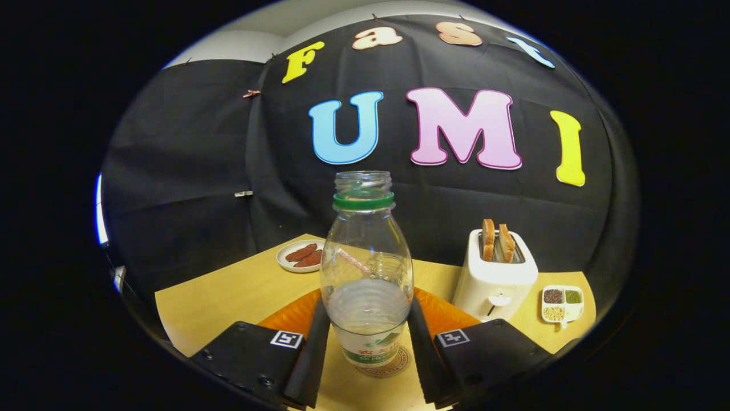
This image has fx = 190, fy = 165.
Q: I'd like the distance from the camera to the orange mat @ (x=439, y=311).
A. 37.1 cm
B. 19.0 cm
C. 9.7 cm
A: C
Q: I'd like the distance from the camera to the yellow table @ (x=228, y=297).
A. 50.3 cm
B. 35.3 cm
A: B
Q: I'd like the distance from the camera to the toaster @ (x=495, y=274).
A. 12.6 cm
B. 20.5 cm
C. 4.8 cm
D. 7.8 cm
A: B
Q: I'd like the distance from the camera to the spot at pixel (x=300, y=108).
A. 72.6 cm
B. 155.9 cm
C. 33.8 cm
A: A
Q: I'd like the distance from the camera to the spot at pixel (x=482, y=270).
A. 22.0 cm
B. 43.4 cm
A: A
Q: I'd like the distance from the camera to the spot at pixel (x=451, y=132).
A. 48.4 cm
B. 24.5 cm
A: A
